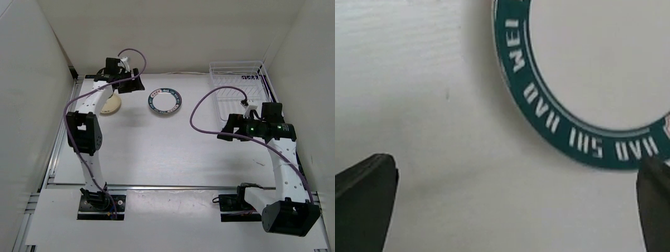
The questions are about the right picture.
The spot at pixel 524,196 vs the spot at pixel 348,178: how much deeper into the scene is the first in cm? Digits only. 19.1
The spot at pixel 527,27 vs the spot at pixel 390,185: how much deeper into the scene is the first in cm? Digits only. 14.2
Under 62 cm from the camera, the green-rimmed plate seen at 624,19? yes
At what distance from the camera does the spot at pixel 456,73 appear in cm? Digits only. 28.7
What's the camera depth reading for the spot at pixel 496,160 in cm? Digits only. 30.4
